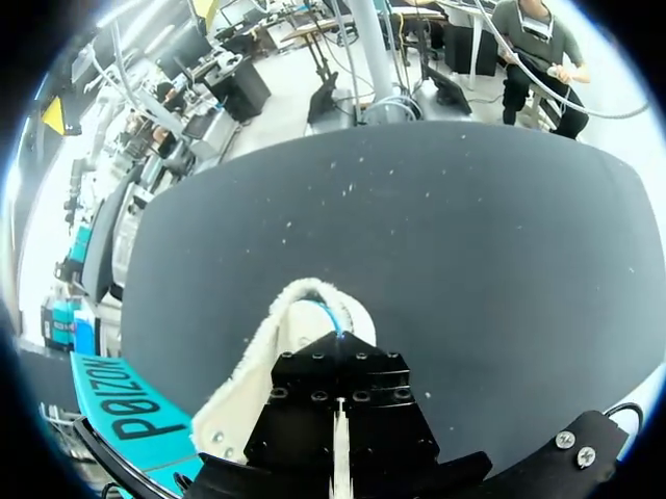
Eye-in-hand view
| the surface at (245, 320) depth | 203 millimeters |
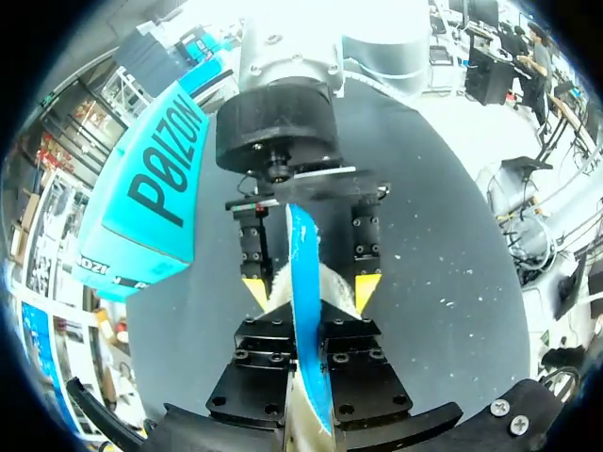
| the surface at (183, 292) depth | 242 millimeters |
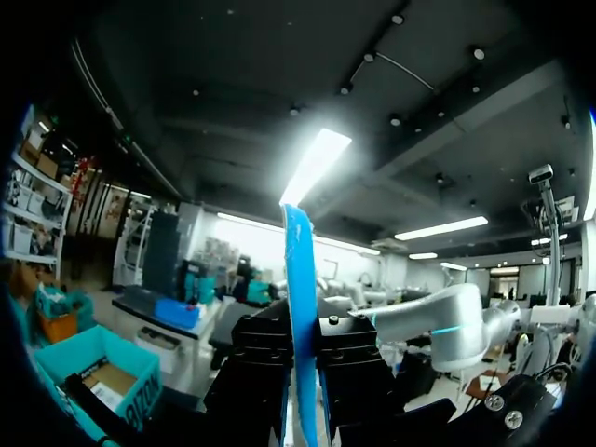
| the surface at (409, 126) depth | 1805 millimeters |
